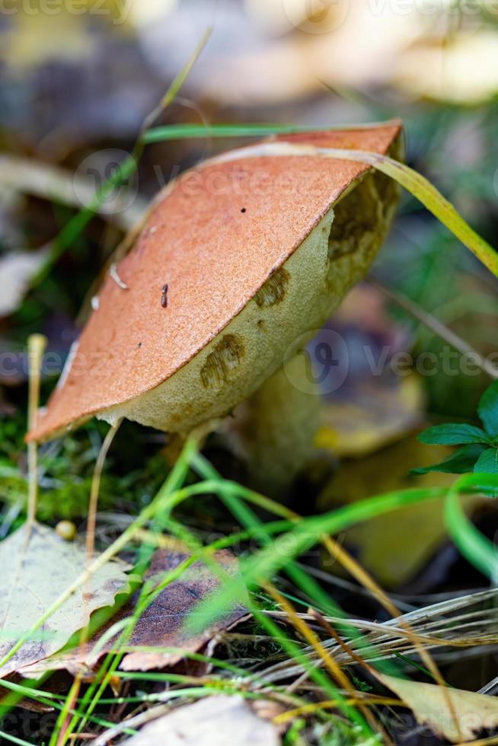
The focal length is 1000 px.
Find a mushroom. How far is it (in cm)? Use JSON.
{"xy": [228, 294], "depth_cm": 18.1}
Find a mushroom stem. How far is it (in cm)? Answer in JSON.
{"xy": [276, 428], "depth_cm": 24.9}
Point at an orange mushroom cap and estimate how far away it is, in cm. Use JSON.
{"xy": [201, 268], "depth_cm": 19.0}
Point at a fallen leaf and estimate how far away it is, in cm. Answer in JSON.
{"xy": [158, 620], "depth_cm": 18.4}
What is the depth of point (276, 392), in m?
0.25
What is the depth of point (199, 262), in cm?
19.1
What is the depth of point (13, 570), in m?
0.21
